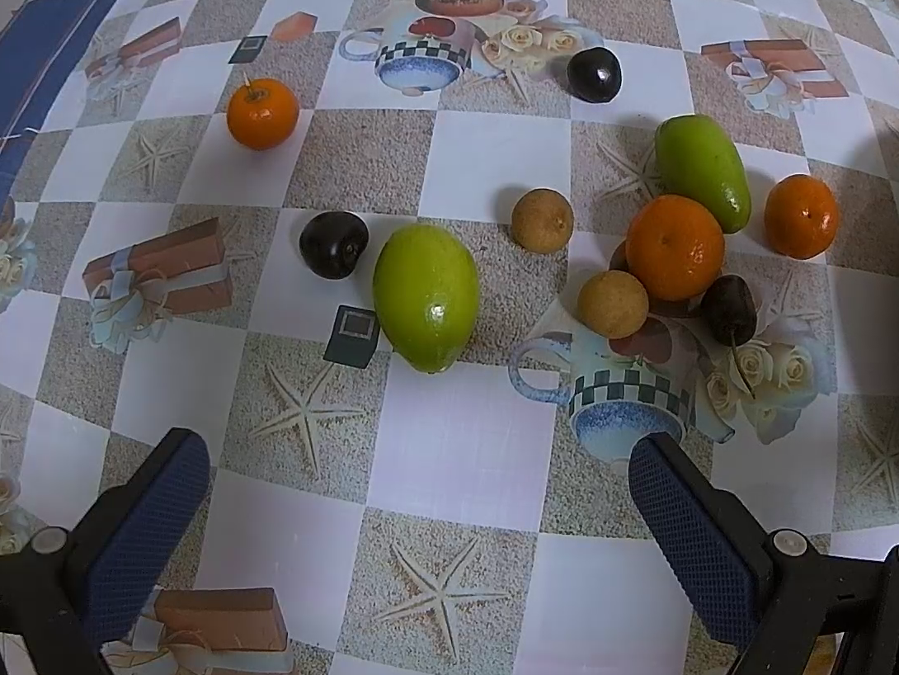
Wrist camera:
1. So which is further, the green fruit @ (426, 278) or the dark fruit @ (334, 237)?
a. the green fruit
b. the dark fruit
b
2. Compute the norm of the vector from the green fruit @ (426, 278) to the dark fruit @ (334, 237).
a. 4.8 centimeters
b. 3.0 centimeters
a
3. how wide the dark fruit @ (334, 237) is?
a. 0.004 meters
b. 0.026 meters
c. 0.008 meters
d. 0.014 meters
b
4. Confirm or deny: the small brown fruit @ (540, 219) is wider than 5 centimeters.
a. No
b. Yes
a
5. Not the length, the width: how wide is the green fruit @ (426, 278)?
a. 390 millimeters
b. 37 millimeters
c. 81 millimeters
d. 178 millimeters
b
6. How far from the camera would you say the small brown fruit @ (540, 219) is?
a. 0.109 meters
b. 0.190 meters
b
